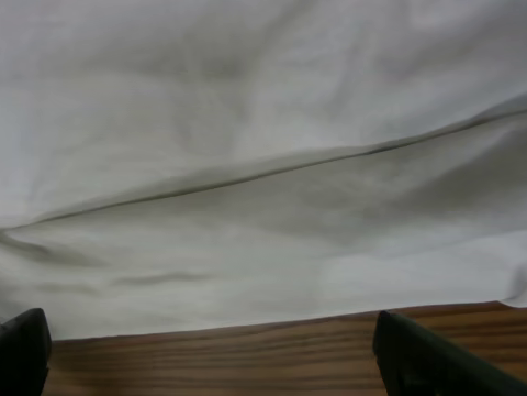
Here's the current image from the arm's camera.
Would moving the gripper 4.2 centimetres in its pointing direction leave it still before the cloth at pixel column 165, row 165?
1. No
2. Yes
2

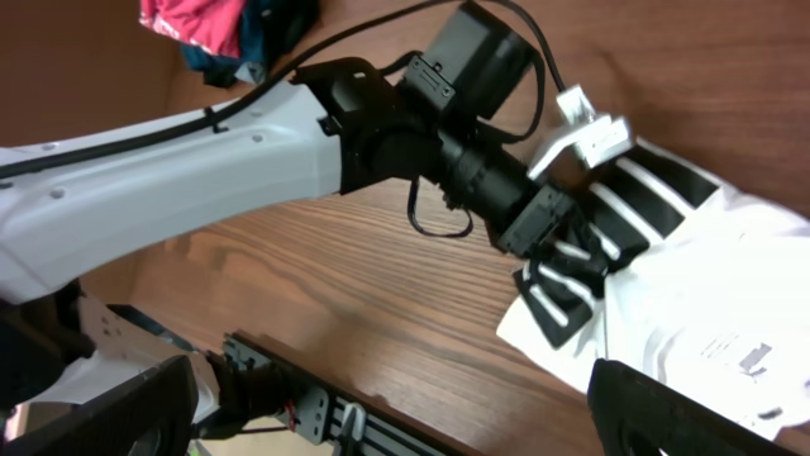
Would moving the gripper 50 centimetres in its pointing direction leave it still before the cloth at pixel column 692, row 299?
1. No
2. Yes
1

